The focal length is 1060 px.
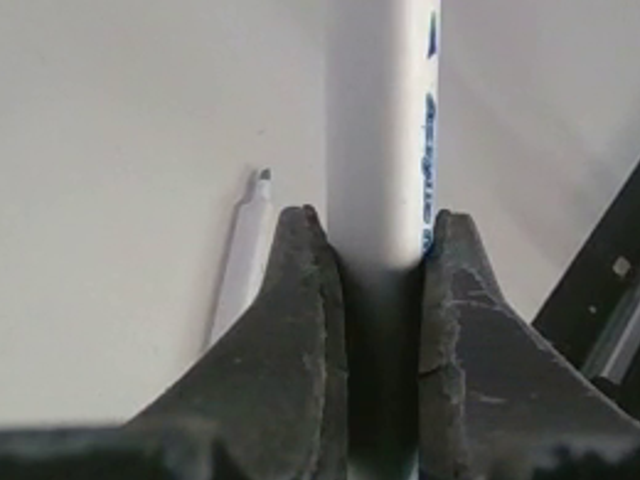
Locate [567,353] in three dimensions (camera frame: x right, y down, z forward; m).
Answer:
(0.112, 0.051, 0.479)

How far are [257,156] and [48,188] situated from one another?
90 millimetres

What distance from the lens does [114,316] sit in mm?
356

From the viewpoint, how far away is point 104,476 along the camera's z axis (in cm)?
3.5

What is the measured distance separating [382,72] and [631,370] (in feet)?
1.363

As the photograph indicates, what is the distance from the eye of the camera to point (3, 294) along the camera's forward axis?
1.110 ft

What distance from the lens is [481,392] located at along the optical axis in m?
0.085

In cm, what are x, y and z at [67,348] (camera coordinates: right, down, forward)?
(-7.7, 3.3, 34.2)

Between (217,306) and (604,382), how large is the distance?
0.192m

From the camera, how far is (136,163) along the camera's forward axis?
0.388m

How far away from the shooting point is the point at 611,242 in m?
0.539

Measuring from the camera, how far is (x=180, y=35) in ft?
1.408

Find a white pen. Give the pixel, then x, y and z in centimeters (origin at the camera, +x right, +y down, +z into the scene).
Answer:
[387,8], at (0.7, -2.2, 10.0)

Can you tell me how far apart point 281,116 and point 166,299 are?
0.351 feet

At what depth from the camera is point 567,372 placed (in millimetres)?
90

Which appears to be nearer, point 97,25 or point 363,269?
point 363,269
